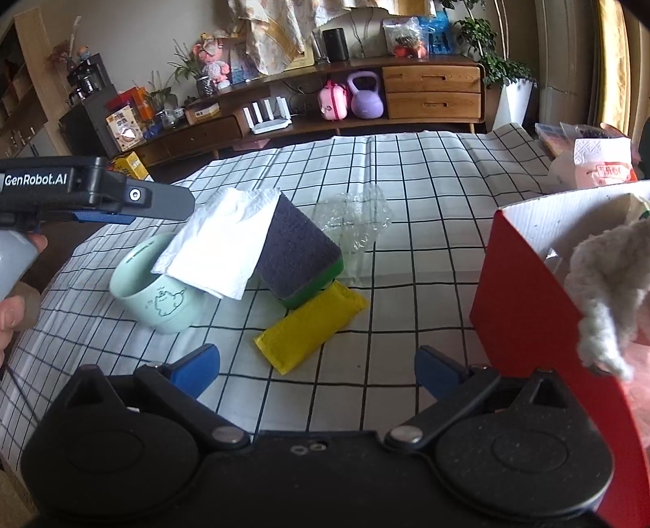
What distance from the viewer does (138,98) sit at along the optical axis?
170.4 cm

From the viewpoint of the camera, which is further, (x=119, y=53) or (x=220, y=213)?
(x=119, y=53)

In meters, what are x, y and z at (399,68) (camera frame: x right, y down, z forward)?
(0.388, -1.011, 1.182)

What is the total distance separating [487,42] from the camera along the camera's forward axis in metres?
1.025

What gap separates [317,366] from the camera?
0.232 meters

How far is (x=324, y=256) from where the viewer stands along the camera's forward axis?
26.4cm

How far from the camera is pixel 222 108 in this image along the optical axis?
1.595 m

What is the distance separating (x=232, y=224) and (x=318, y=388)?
165 mm

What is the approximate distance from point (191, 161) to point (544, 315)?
2.270 metres

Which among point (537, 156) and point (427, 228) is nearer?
point (427, 228)

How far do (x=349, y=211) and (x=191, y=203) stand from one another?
0.234 metres

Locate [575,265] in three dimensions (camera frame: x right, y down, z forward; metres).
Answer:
(0.137, -0.006, 0.118)

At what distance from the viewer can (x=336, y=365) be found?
0.751ft

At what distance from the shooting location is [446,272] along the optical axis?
10.47 inches

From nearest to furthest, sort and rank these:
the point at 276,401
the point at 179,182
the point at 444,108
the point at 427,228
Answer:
the point at 276,401 → the point at 427,228 → the point at 179,182 → the point at 444,108

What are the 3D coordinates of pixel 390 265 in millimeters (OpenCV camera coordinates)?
(68, -10, 287)

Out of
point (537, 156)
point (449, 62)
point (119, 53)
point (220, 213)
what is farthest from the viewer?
point (119, 53)

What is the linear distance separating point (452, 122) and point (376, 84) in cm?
44.1

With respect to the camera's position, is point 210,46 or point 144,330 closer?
point 144,330

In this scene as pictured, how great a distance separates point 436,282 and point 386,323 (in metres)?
0.061

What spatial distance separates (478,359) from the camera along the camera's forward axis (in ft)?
0.667

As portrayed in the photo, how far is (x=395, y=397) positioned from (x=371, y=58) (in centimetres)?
174.9

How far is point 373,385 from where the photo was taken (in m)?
0.211
